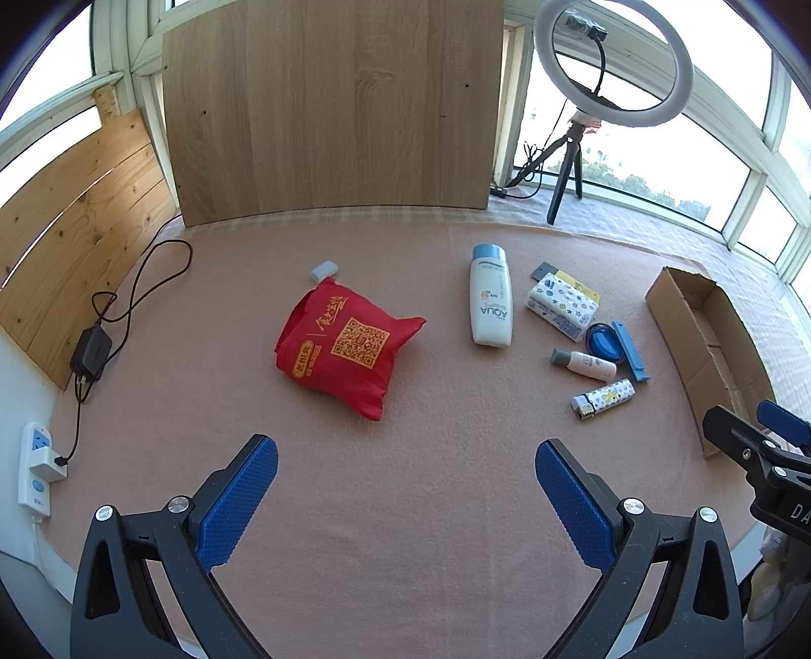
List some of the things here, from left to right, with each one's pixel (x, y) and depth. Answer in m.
- blue plastic comb: [228, 499], 0.070 m
- small white plastic object: [328, 268], 0.349 m
- red bag: [335, 341], 0.242 m
- white bottle: [491, 299], 0.304 m
- patterned tissue pack: [565, 307], 0.299 m
- black tripod: [572, 139], 0.398 m
- white bottle: [582, 364], 0.272 m
- patterned lighter: [587, 405], 0.251 m
- blue plastic comb: [594, 529], 0.061 m
- blue plastic comb: [633, 357], 0.276 m

